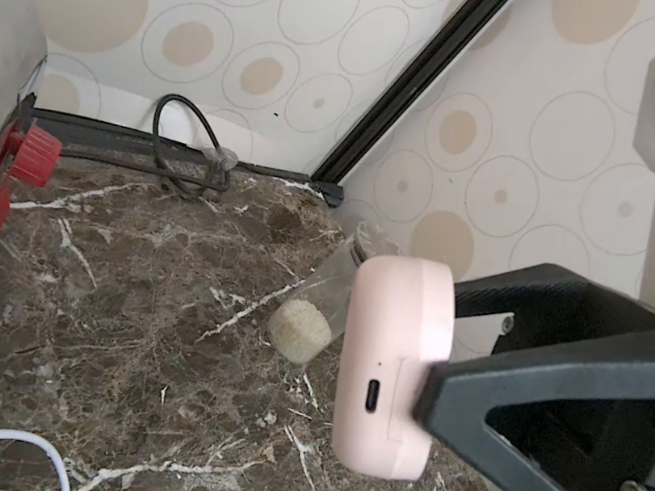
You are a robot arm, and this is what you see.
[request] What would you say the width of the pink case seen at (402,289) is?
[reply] 23 mm
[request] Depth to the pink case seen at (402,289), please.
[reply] 139 mm
